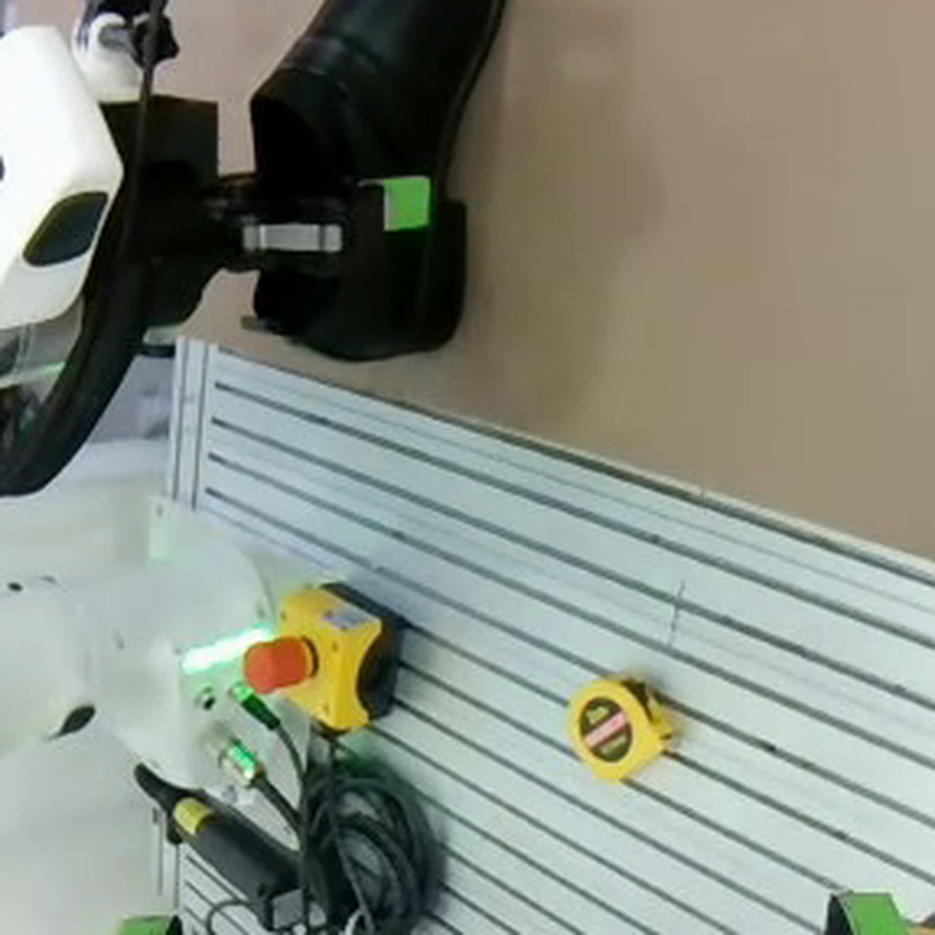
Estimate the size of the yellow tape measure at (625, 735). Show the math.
Actual size: about 5.8 cm
Opposite edges: (586, 689), (649, 764)
Size in the image = sqrt((649 - 586)^2 + (764 - 689)^2) = 98 px
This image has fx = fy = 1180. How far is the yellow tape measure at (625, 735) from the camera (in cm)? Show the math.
Depth = focal length * actual size / size in the image = 1180 * 5.8 / 98 = 69.8 cm
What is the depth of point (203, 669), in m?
0.86
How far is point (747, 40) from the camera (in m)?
0.43
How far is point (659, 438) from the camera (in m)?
0.49
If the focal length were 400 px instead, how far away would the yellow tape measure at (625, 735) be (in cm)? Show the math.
Depth = focal length * actual size / size in the image = 400 * 5.8 / 98 = 23.7 cm
